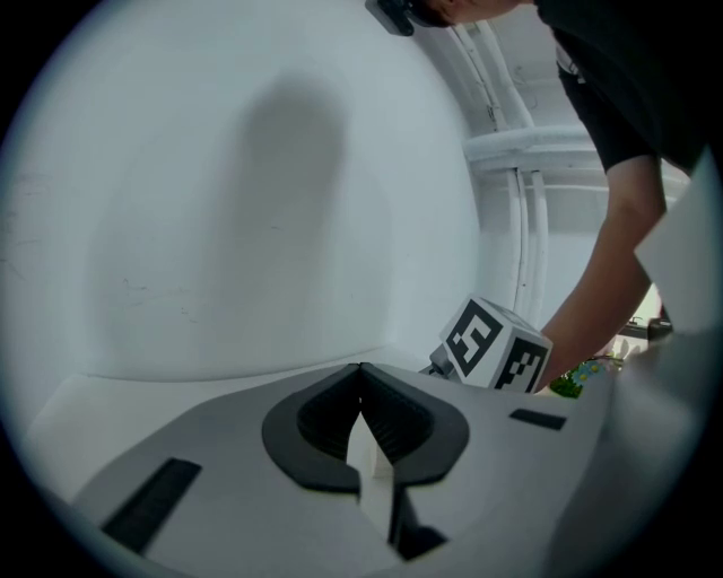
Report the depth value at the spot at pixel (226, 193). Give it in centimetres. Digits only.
20.1

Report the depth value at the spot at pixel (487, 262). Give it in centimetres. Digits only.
124.7

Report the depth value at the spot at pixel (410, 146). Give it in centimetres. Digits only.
50.0

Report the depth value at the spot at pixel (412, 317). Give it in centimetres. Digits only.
59.7

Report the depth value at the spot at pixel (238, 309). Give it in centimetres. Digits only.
24.0

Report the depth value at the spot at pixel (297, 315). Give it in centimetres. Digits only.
31.2

